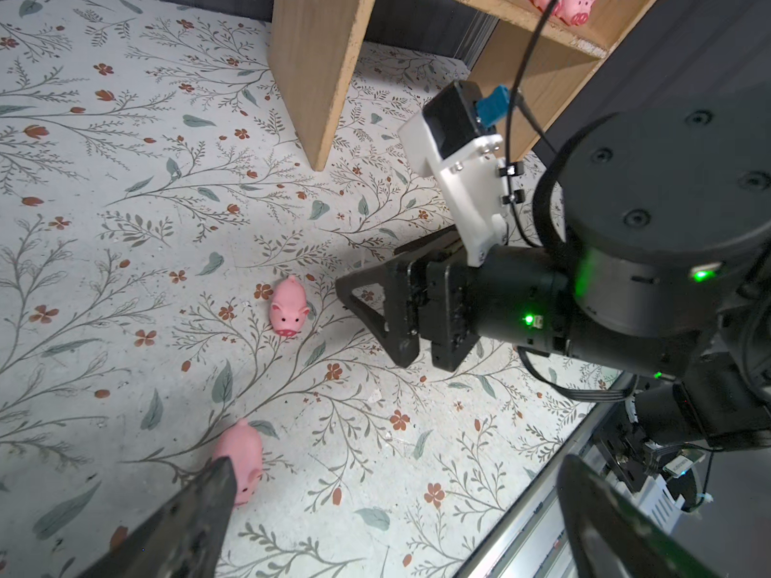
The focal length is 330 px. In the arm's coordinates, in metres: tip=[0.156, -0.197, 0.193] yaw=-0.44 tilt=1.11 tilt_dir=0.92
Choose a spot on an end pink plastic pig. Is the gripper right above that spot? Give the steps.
End pink plastic pig: at (239, 440)
Going straight down, the gripper lands at: (292, 507)
Gap right in the image ≈ -0.044 m
Gap up in the image ≈ 0.035 m
Image right, in the arm's axes = (cos(yaw), sin(yaw)) = (cos(-0.44), sin(-0.44)) = (0.905, -0.426)
Image up, in the arm's axes = (-sin(yaw), cos(yaw)) = (0.426, 0.905)
Move = gap right × image right + gap up × image up = -0.044 × (0.905, -0.426) + 0.035 × (0.426, 0.905) = (-0.025, 0.050) m
Goal = tip + move = (0.156, -0.197) + (-0.025, 0.050) = (0.131, -0.147) m
Length of the move = √((-0.025)² + 0.050²) = 0.056 m
Lined up (within 0.02 m)? 0.056 ≥ 0.02, so no
